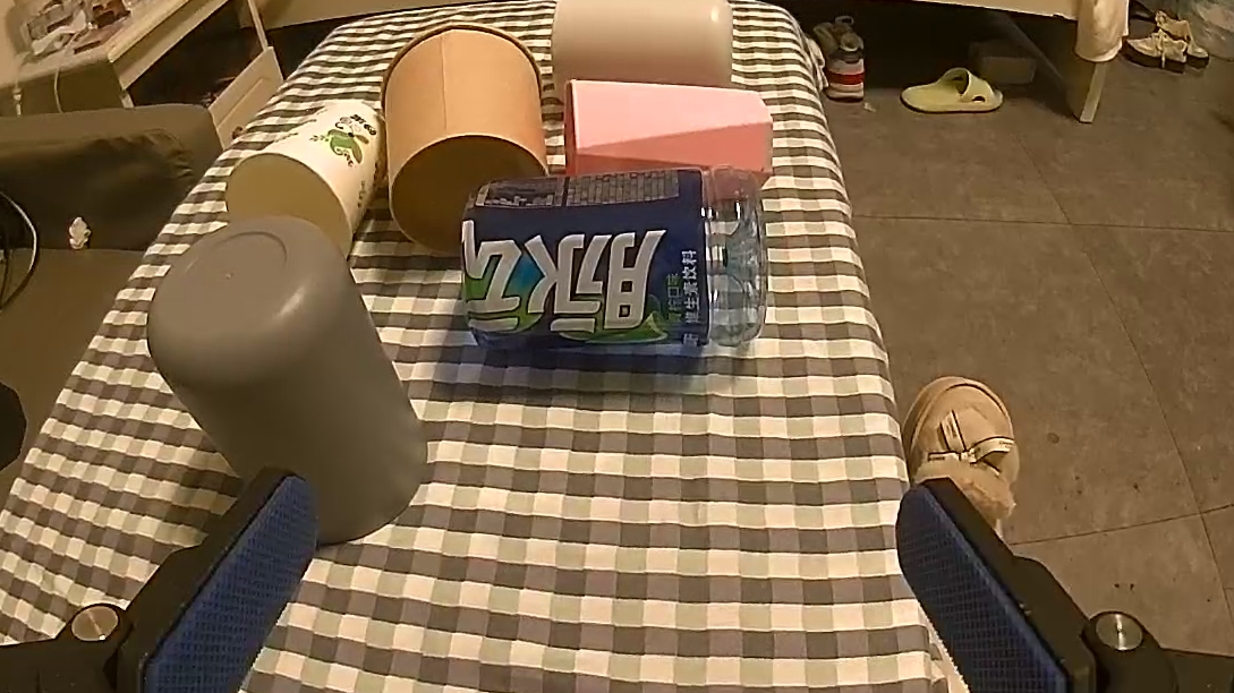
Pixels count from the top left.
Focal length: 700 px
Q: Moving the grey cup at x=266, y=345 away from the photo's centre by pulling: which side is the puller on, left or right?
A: Left.
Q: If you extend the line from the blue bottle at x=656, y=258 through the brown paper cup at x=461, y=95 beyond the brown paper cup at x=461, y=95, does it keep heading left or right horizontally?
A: Left.
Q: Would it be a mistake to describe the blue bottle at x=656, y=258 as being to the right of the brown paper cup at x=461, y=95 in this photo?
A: No.
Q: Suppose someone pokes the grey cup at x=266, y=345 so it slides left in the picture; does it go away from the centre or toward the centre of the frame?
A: Away from the centre.
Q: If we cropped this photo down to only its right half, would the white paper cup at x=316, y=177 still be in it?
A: No.
